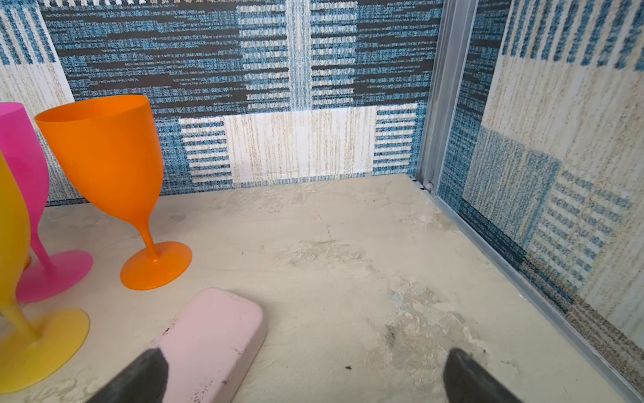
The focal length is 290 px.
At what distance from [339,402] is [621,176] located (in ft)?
0.947

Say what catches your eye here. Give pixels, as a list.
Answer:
- orange wine glass [107,161]

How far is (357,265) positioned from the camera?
1.087ft

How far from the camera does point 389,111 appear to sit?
1.636ft

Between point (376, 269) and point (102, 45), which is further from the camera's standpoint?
point (102, 45)

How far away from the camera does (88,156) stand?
21.2cm

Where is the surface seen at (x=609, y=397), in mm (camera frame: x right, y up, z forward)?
(211, -135, 224)

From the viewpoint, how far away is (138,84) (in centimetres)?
41.3

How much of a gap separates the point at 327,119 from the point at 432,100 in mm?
173

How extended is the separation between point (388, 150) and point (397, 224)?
172mm

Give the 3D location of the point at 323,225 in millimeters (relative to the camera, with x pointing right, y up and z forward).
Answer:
(1, -31, 396)

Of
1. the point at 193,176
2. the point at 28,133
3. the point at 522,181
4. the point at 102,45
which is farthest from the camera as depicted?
the point at 193,176

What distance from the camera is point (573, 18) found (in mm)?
285

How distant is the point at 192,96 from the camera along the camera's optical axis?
17.07 inches

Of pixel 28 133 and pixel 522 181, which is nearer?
pixel 28 133

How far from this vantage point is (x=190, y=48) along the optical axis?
0.407 metres

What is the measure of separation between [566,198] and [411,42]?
29.3cm

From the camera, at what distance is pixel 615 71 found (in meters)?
0.256
